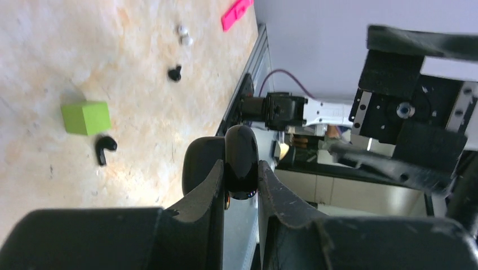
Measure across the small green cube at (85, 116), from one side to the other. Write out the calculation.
True span: about 2.8 cm
Edges: (83, 102), (89, 135)
Span in the image = sqrt((89 - 83)^2 + (135 - 102)^2) = 34 px
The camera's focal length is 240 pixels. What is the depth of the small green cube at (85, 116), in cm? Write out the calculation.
Distance from the camera = focal length * true span / span in the image = 240 * 2.8 / 34 = 19.8 cm
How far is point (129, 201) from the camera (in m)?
0.289
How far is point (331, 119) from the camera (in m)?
0.551
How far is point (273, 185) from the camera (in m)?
0.105
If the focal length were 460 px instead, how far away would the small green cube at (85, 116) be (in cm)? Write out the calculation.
Distance from the camera = focal length * true span / span in the image = 460 * 2.8 / 34 = 37.9 cm
